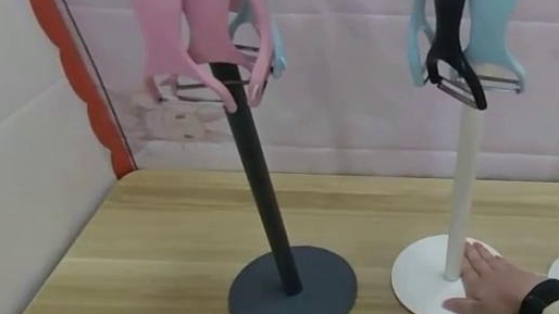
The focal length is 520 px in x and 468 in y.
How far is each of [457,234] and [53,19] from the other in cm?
51.1

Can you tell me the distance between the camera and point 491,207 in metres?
0.650

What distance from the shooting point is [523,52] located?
594 mm

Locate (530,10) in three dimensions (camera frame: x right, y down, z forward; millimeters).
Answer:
(283, -189, 564)

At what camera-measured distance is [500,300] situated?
0.464 metres

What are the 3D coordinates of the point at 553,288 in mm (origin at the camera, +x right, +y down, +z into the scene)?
(239, 130, 417)

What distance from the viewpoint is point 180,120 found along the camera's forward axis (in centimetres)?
75.9

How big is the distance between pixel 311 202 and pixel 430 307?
0.243 m

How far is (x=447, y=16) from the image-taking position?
0.331 metres

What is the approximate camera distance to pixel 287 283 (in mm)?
574

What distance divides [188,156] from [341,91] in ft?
0.796

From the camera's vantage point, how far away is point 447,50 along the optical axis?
34.3cm

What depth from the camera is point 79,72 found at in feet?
2.354

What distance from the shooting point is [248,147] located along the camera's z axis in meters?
0.448

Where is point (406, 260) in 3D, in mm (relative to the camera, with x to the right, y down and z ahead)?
(142, 132, 583)
